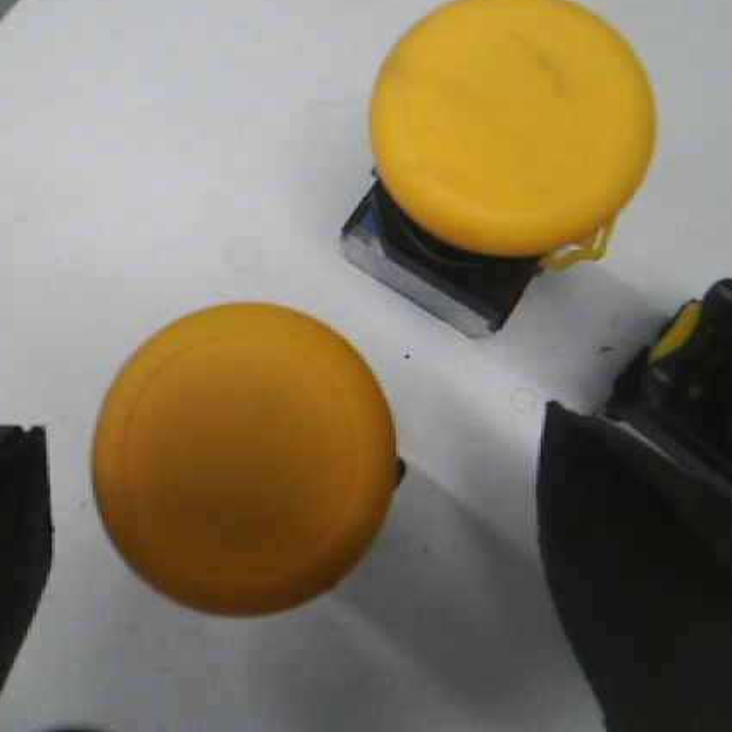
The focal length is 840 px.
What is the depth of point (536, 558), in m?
0.172
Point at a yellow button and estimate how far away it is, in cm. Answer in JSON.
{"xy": [245, 440], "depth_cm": 10.4}
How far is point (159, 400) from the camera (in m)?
0.106
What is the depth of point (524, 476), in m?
0.175
